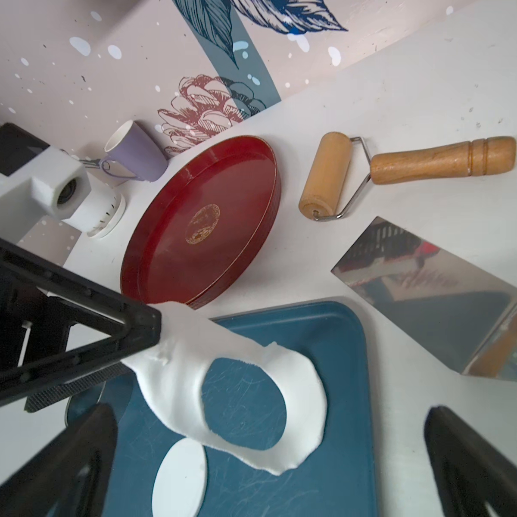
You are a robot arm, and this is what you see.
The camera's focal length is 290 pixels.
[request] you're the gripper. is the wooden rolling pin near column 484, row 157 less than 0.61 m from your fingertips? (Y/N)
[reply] Y
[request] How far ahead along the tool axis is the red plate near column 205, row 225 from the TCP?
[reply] 35.8 cm
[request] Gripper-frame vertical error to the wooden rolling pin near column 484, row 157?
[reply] 4.9 cm up
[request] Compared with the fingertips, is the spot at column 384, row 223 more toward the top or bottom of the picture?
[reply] Top
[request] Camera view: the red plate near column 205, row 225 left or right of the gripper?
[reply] Left
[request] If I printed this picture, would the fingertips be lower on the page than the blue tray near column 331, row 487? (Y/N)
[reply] N
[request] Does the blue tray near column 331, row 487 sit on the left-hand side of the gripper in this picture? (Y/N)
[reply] N
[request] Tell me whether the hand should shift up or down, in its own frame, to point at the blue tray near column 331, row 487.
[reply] Down
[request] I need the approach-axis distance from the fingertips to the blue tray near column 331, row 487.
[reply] 4.9 cm
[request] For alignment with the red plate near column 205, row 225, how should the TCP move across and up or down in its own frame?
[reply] 12.4 cm left; 7.4 cm down
